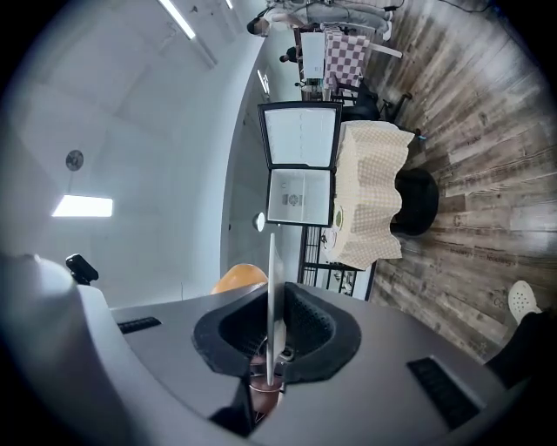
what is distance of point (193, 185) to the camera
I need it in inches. about 80.0 inches
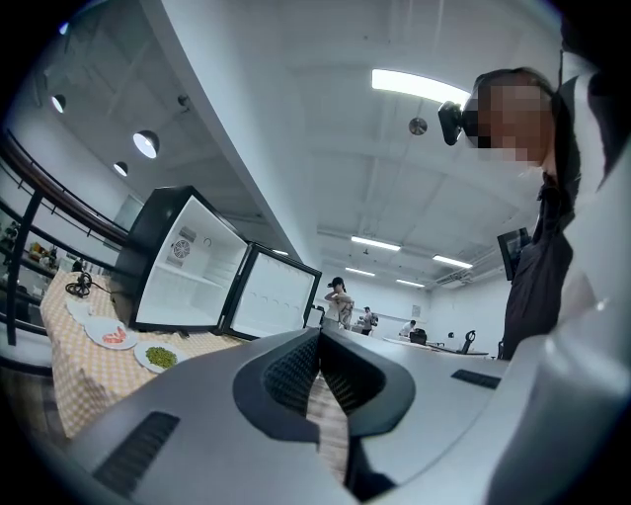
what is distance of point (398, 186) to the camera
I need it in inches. about 112.8 inches
